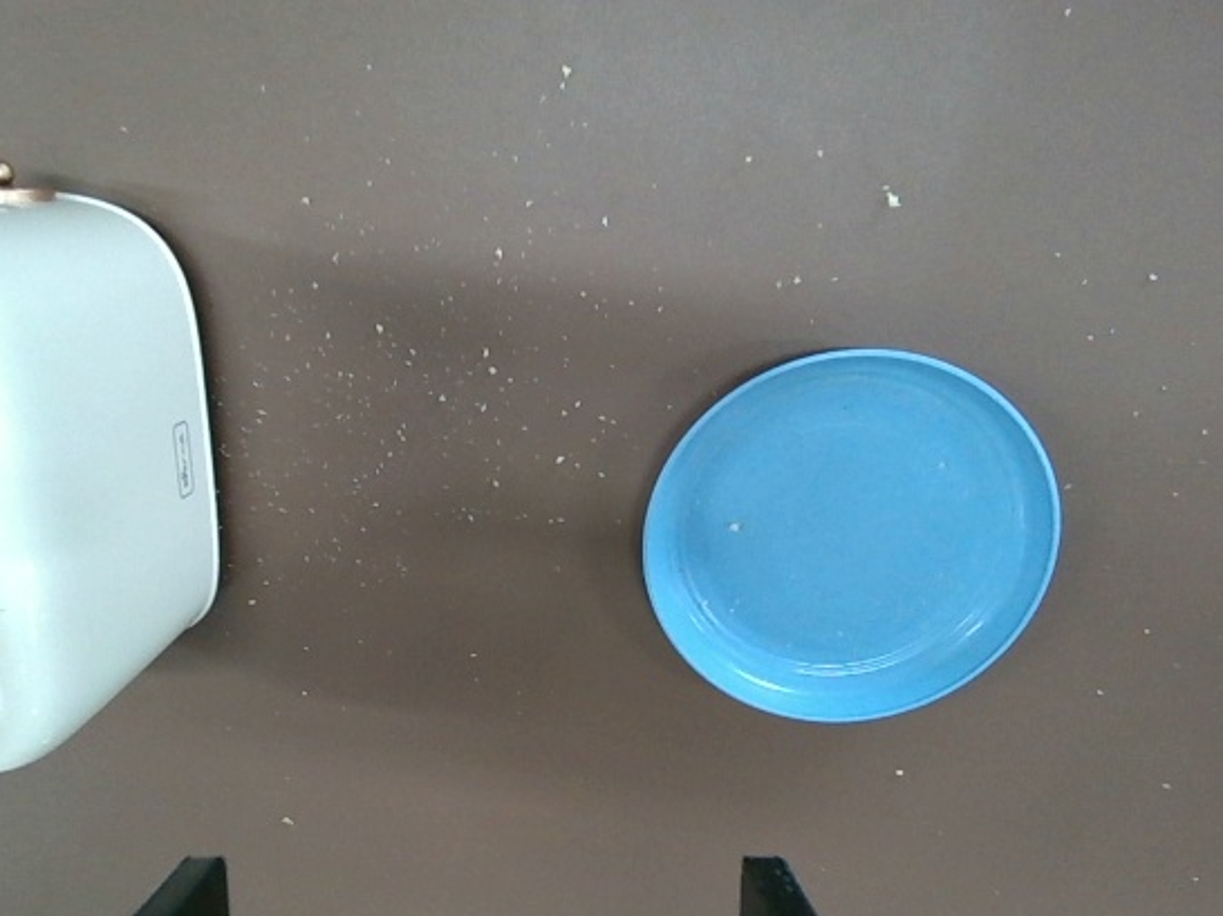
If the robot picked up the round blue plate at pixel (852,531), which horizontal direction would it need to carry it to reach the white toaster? left
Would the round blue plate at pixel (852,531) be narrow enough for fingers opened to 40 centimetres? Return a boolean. true
